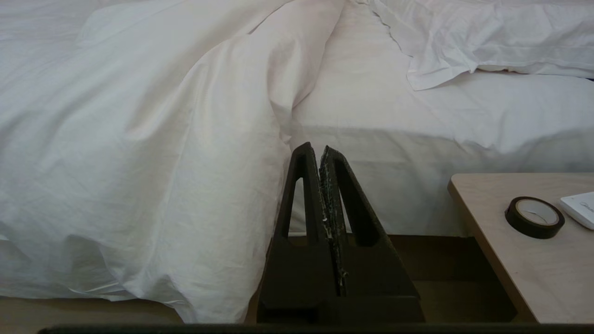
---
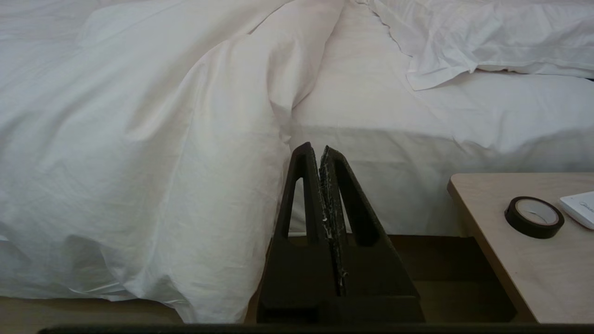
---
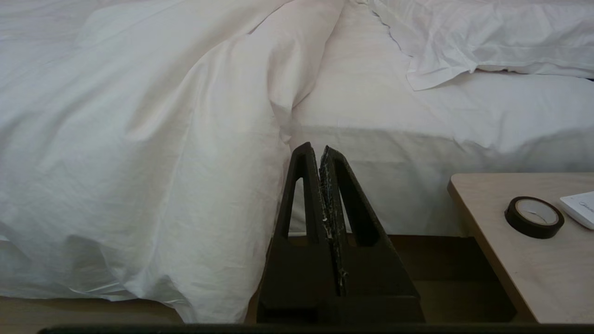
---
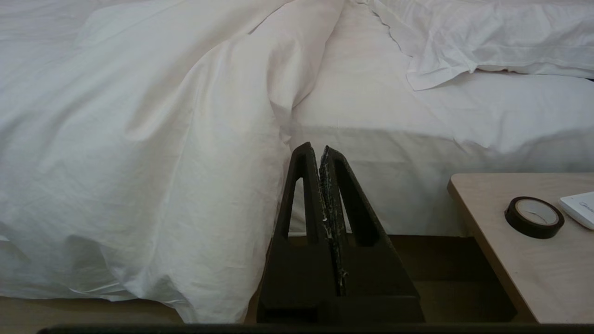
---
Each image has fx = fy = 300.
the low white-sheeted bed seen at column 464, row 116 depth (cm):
49.6
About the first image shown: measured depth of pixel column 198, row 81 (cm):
44.0
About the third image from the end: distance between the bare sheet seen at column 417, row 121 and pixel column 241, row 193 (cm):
30.8
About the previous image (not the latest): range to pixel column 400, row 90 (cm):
53.6
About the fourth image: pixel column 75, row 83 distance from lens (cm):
39.5
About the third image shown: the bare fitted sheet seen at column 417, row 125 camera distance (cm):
48.8
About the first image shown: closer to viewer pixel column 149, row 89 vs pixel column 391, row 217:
pixel column 149, row 89
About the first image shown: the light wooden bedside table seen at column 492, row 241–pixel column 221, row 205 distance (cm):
35.3
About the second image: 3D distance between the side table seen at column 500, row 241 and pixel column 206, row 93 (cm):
44.8
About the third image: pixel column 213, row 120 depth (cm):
41.4
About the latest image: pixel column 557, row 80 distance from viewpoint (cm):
56.0
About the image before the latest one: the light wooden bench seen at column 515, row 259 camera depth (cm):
36.1
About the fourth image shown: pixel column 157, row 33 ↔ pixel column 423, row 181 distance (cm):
49.7
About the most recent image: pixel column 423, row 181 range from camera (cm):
52.0
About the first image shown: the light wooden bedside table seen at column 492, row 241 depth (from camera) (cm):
38.2
